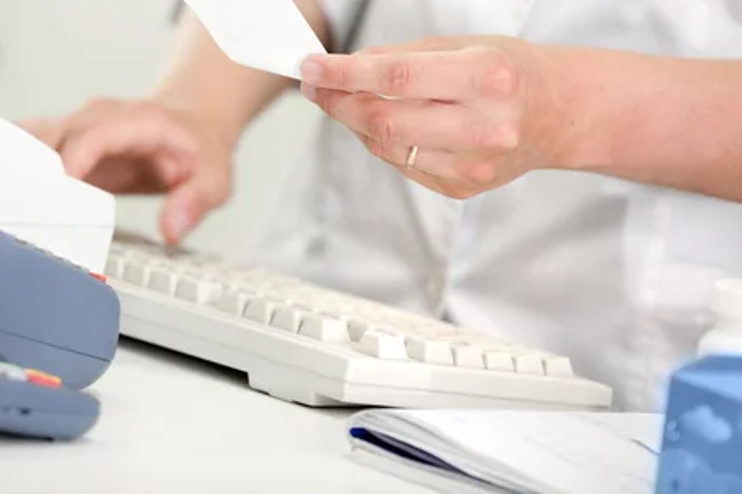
Input: Quick check: how far is the white keyboard at x=328, y=340 from the white paper receipt at x=248, y=14?
A) 33 centimetres
B) 21 centimetres
Output: B
Input: Camera-to-white paper receipt at x=248, y=14 range?
A) 40 centimetres
B) 155 centimetres
C) 304 centimetres
D) 79 centimetres
Output: B
